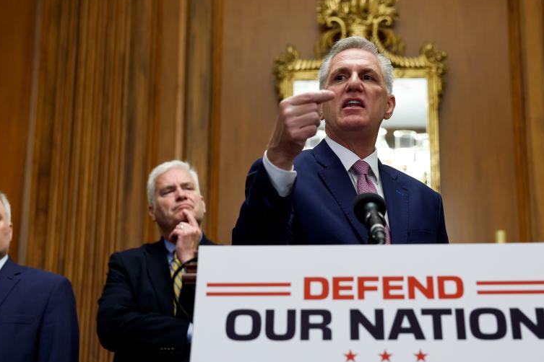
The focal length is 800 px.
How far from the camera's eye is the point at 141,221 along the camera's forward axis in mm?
4489

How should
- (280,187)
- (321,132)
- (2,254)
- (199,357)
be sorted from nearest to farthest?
(199,357)
(280,187)
(2,254)
(321,132)

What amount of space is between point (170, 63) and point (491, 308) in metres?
3.53

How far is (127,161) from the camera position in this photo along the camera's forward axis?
4596 mm

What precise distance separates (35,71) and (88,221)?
1007mm

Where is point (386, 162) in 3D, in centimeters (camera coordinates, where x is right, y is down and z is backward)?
(64, -10, -449)

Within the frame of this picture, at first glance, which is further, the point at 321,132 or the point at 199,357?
the point at 321,132

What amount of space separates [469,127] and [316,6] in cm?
117

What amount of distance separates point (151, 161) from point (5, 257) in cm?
125

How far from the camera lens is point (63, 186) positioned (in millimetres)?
4572

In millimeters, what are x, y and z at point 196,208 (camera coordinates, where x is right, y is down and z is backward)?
(-332, 119, -3524)

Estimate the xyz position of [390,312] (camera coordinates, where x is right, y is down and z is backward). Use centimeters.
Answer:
(22, 24, -147)

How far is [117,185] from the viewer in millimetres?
4549

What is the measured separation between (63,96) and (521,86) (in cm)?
266

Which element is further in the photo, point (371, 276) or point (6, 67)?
point (6, 67)

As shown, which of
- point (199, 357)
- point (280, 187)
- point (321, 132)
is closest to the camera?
point (199, 357)

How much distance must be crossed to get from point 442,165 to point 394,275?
3.15 metres

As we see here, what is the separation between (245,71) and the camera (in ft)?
15.7

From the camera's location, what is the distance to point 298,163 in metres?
2.19

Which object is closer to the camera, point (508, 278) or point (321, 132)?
point (508, 278)

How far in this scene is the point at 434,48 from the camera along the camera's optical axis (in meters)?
4.67

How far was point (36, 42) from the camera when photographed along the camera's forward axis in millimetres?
4855

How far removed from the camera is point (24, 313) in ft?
10.4
